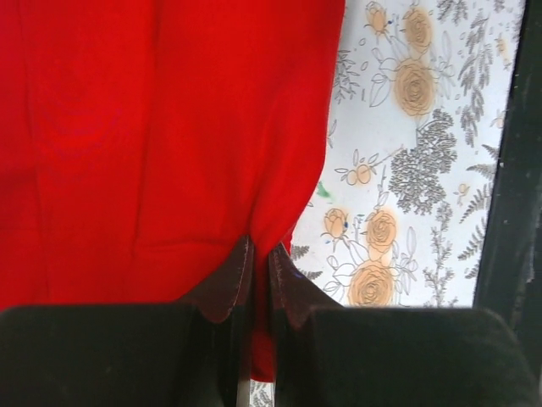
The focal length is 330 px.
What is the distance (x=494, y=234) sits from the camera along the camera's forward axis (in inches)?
11.24

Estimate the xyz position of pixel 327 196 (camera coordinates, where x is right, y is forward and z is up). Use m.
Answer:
(0.040, 0.211, 0.006)

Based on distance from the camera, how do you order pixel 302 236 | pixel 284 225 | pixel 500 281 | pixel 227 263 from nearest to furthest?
pixel 227 263, pixel 284 225, pixel 302 236, pixel 500 281

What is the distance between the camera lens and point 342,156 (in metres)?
0.214

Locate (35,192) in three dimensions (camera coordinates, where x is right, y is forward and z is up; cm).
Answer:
(-9.8, 14.0, 0.6)

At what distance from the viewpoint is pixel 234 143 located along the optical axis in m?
0.139

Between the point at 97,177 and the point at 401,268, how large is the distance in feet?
0.676

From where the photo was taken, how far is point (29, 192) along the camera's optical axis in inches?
5.51

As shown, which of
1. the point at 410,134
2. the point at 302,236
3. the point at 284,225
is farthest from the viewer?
the point at 410,134

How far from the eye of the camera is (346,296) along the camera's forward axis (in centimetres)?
22.1

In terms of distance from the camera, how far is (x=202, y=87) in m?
0.139

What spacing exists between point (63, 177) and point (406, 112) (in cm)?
21.6

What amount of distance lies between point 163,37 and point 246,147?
0.197 feet

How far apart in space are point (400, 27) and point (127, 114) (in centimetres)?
19.6

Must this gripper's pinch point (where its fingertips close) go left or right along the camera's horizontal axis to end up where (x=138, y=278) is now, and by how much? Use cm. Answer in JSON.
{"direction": "left", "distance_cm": 5.5}

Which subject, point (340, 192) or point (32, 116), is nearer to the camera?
point (32, 116)

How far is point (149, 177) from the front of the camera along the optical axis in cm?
14.8

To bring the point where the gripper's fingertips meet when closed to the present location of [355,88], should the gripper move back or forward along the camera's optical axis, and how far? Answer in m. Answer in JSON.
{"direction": "forward", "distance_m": 0.067}

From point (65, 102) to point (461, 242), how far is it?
28.6cm

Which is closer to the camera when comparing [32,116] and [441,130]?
[32,116]

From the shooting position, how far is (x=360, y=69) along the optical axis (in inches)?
8.54

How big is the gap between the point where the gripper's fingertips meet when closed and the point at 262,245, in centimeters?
2.1

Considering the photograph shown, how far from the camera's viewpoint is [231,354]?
0.068 metres

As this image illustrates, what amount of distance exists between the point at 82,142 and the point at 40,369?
0.134 metres

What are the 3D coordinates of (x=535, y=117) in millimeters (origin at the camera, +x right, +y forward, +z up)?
(251, 303, 82)

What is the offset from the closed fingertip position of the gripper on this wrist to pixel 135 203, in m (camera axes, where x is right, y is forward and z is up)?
(-0.057, 0.000, 0.020)
